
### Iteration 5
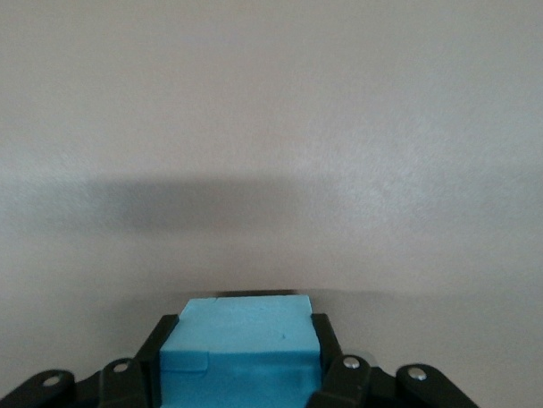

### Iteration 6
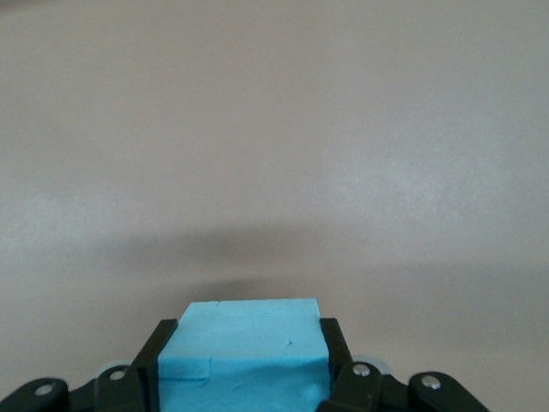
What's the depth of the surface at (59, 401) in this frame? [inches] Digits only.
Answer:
4.0
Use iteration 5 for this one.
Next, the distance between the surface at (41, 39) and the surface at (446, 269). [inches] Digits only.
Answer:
10.3
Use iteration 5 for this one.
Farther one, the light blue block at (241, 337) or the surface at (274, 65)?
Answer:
surface at (274, 65)
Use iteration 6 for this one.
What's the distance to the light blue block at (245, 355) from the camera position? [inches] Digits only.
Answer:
5.1
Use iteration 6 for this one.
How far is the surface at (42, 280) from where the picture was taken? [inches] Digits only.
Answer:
13.7
